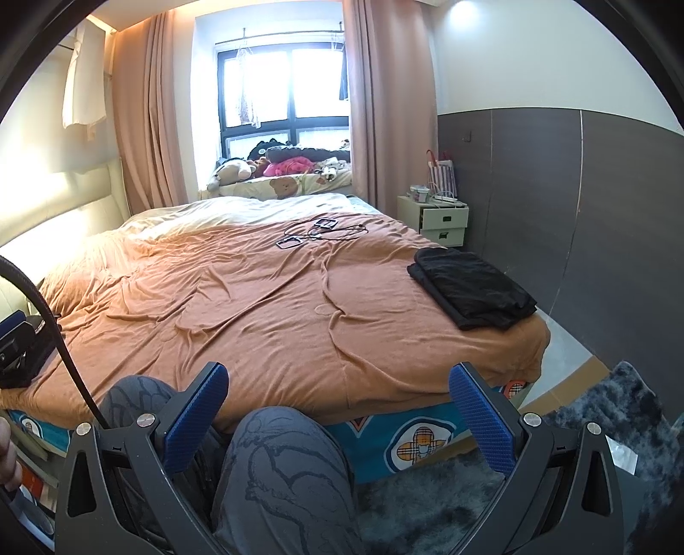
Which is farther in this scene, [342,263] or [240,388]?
[342,263]

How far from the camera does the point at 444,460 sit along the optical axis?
0.599 meters

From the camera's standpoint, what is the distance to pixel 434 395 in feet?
1.392

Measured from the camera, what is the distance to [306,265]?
772mm

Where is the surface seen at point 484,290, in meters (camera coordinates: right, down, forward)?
(0.336, 0.006, 0.560)

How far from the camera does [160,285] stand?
71.7 cm

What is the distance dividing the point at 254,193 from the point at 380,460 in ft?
5.851

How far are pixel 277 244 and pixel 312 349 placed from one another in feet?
1.798

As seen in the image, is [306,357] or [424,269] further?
[424,269]

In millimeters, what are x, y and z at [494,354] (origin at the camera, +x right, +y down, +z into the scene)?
(303, 131, 450)

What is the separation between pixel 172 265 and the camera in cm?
83.9

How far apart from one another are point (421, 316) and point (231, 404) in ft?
1.337

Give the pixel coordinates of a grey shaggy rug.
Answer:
(623,405)

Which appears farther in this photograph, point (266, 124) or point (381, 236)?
point (266, 124)

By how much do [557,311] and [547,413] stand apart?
0.702m

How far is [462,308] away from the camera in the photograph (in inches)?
20.60

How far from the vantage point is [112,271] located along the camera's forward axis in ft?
2.686

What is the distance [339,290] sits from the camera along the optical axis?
2.149 feet
